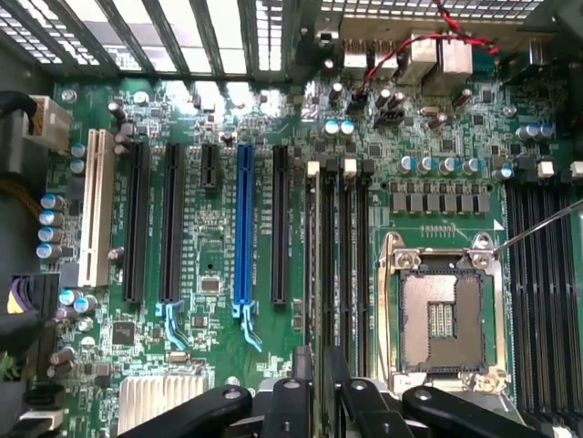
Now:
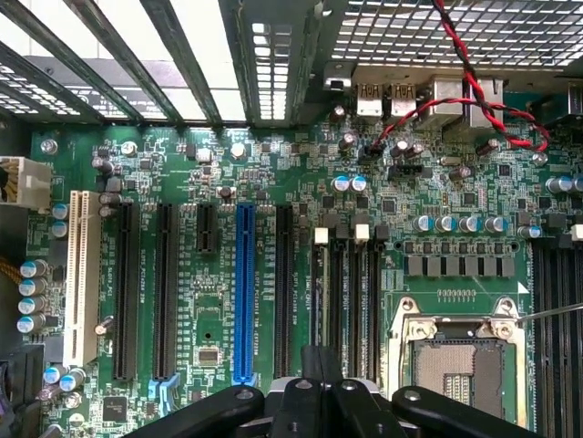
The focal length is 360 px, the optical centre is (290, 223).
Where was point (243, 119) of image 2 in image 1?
[244, 72]
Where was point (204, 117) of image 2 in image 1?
[209, 70]
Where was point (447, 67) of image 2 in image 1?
[421, 18]
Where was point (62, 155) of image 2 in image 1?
[80, 104]
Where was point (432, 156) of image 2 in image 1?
[413, 107]
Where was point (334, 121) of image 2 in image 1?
[325, 76]
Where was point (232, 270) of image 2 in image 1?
[233, 206]
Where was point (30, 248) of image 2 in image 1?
[49, 186]
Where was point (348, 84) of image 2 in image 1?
[336, 36]
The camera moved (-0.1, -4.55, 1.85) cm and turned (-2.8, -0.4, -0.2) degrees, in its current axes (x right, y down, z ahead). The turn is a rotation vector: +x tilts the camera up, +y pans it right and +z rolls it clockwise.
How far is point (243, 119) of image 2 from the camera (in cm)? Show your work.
Same point in image 1: (244, 72)
Lens distortion: small
Without the rotation = (244, 72) rotated by (2.8, 0.4, 0.2) degrees = (246, 51)
Shift in y = 51 − 119 = -68 px
Pixels from centre = 51 − 223 = -172 px
Depth = (focal length × move down − pixels from centre × move ahead) ÷ shift = (360 × (-4.55) − (-172) × 1.85) ÷ (-68) = (-1638 − (-318.2)) ÷ (-68) = -1319.8 ÷ (-68) = 19.4 cm
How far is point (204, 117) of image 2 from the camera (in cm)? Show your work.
Same point in image 1: (209, 70)
Lens distortion: small
Without the rotation = (209, 70) rotated by (2.8, 0.4, 0.2) degrees = (210, 49)
Shift in y = 49 − 117 = -68 px
Pixels from centre = 49 − 223 = -174 px
Depth = (focal length × move down − pixels from centre × move ahead) ÷ shift = (360 × (-4.55) − (-174) × 1.85) ÷ (-68) = (-1638 − (-321.9)) ÷ (-68) = -1316.1 ÷ (-68) = 19.4 cm
